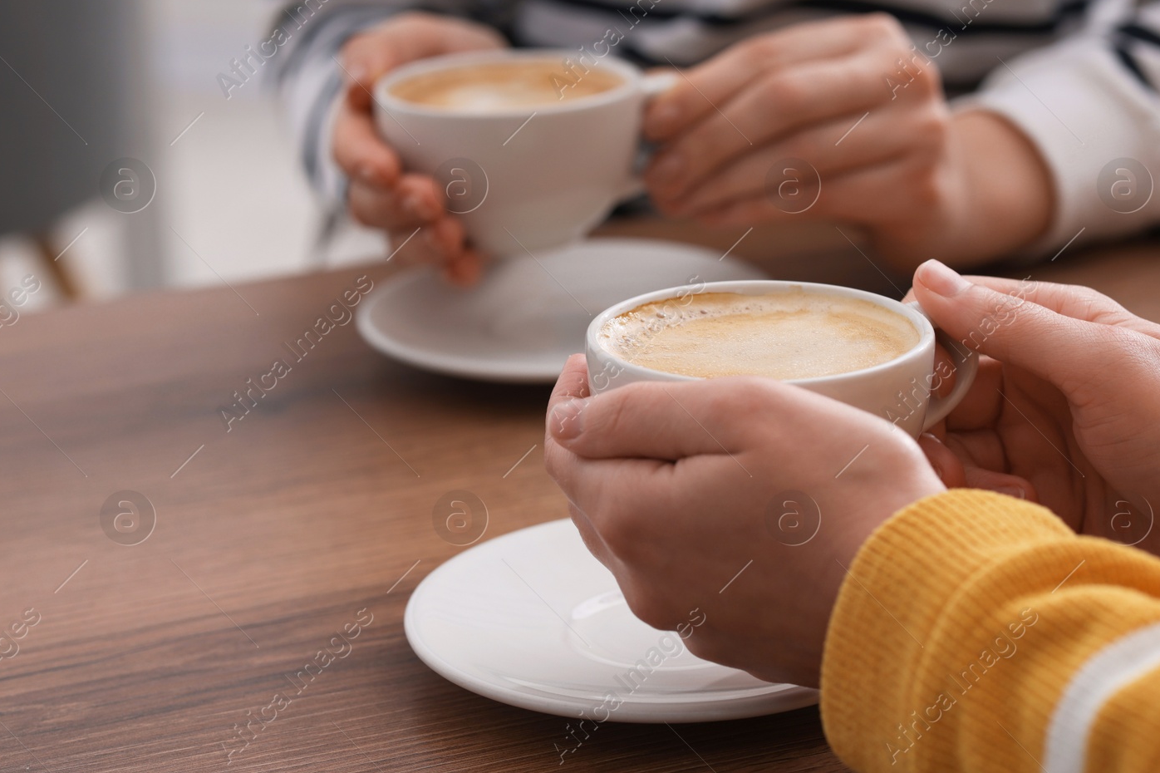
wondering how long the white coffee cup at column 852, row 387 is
107 millimeters

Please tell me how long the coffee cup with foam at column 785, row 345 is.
112 millimeters

